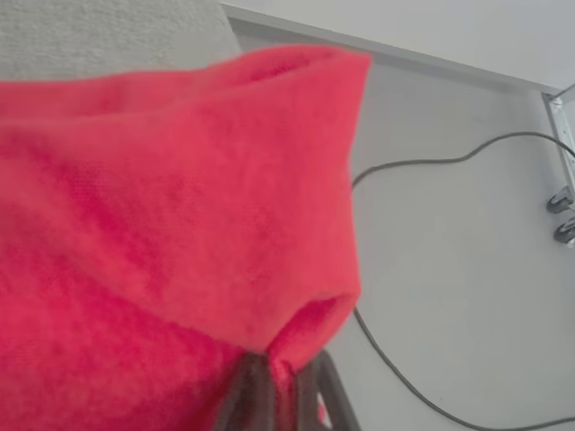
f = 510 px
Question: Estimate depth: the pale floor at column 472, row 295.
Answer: About 77.6 centimetres from the camera.

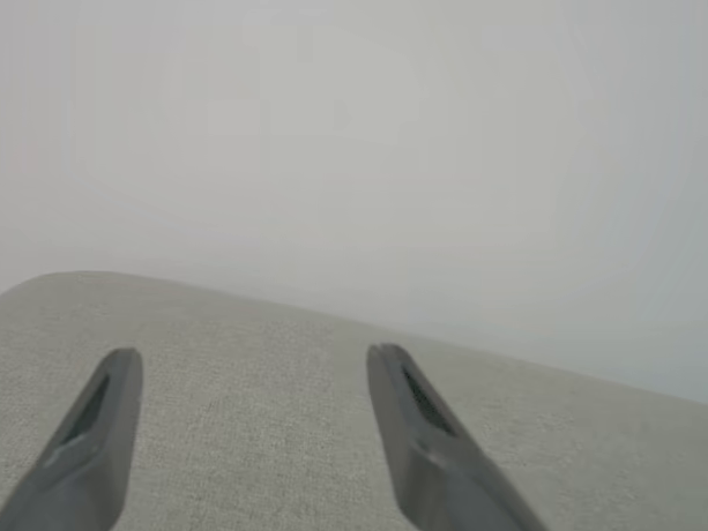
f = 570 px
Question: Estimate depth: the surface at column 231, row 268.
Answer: About 63.5 centimetres from the camera.

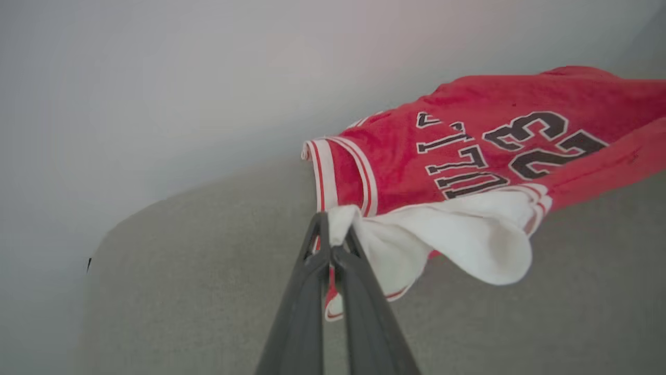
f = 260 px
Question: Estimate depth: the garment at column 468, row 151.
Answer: About 28.4 centimetres from the camera.

